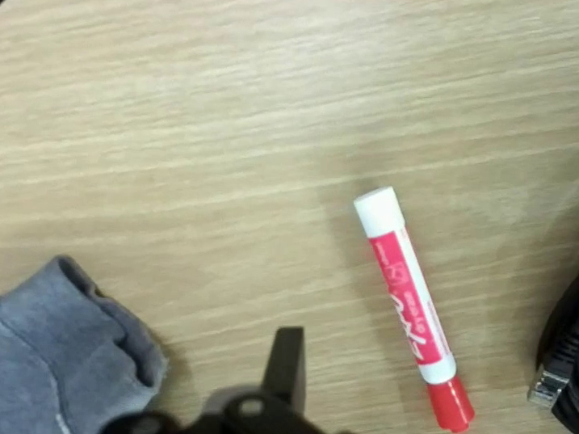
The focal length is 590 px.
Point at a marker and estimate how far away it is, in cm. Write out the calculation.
Position in the image: (413, 304)
Opposite edges: (371, 192), (463, 431)
Size in pixels = √((463 - 371)² + (431 - 192)²) = 256 px
True size ≈ 12.2 cm
Distance from the camera = focal length · true size / size in pixels = 590 · 12.2 / 256 = 28.1 cm
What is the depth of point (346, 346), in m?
0.286
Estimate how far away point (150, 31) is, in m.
0.254
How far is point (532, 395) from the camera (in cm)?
27.5
